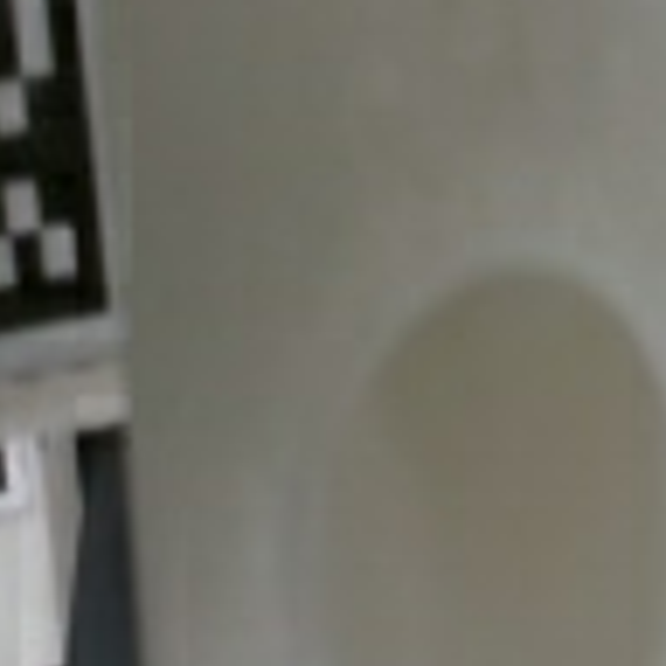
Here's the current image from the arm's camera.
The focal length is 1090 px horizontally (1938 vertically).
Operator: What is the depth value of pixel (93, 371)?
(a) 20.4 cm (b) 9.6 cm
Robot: (b)
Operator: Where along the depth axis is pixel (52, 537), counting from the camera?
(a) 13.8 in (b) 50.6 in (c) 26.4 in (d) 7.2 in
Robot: (d)
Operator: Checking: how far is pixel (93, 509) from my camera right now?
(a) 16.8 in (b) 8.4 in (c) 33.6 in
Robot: (b)
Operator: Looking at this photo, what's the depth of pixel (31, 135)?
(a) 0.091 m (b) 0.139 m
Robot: (a)
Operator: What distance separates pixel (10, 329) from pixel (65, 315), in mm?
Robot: 5 mm
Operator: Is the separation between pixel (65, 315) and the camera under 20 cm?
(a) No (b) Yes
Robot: (b)
